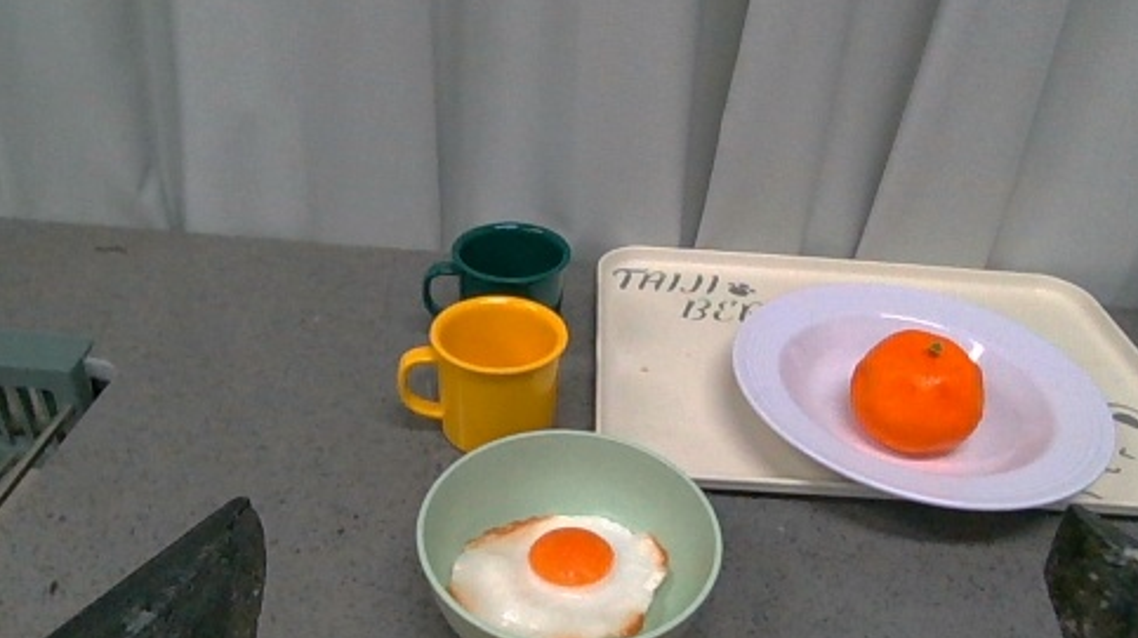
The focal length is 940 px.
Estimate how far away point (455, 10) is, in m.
0.654
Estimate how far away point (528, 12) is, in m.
0.644
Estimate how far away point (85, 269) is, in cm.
70.4
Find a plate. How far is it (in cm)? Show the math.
Position in the image: (1042, 443)
Endpoints: (740, 332), (1107, 461)
Size in the image = sqrt((1107 - 740)^2 + (461 - 332)^2) = 389 px
True size: about 22.4 cm
Depth = focal length * true size / size in the image = 940 * 22.4 / 389 = 54.1 cm
